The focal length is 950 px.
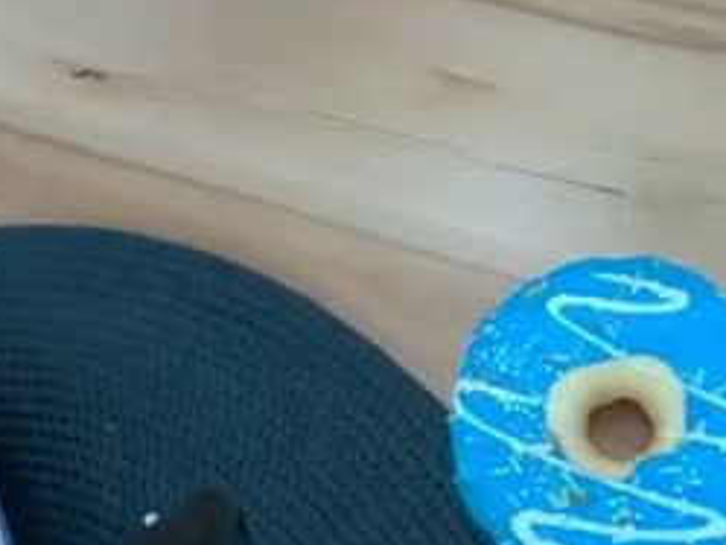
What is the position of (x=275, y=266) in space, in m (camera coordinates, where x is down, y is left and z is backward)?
(-0.001, 0.025, -0.280)

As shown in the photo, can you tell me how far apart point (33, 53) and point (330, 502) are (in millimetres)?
177

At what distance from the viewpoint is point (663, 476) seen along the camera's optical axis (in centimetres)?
20.8

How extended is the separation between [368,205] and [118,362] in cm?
8.6

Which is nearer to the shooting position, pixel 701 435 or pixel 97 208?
pixel 701 435

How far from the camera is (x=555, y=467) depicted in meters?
0.21

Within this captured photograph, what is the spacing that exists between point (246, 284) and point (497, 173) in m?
0.08

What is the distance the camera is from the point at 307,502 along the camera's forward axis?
0.838 feet

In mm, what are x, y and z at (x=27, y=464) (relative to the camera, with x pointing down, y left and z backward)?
(57, 97, -281)

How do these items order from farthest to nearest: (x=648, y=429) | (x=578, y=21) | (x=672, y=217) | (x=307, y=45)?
(x=307, y=45) → (x=578, y=21) → (x=672, y=217) → (x=648, y=429)

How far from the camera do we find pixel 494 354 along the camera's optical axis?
8.85 inches

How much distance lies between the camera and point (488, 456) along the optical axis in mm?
219

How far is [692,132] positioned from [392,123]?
0.09 meters

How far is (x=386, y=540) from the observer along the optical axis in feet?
0.81

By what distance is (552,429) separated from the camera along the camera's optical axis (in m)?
0.22

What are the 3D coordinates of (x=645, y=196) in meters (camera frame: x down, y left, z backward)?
(-0.021, -0.078, -0.256)

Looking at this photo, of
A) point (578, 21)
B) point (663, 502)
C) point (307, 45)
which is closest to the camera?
point (663, 502)

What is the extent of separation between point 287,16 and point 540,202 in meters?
0.10

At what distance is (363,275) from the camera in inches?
10.72

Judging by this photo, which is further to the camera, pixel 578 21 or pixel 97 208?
pixel 97 208

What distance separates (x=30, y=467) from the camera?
0.922 feet

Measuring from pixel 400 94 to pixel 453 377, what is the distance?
8.5 centimetres

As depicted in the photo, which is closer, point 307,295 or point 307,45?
point 307,295
